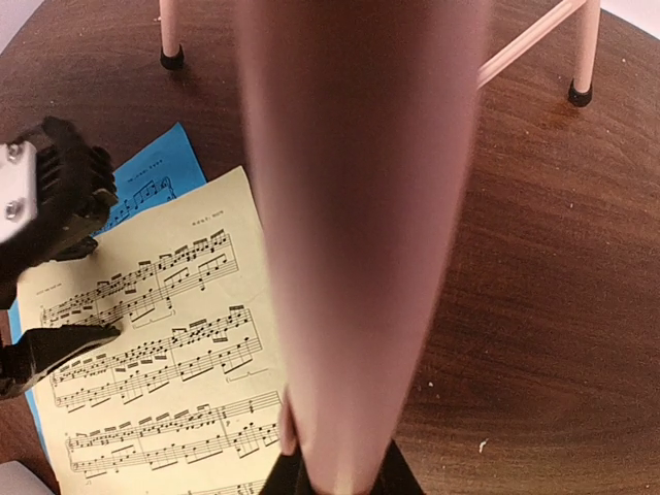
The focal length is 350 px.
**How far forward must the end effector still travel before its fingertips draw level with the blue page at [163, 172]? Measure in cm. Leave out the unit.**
15.6

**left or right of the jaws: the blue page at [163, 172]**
left

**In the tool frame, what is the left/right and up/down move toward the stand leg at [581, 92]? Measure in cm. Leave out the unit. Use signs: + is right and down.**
(19.3, -11.3)

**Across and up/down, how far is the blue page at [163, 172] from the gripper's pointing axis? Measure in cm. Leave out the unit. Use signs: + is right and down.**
(-12.0, -4.6)

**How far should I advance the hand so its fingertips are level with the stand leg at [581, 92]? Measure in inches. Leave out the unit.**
7.1

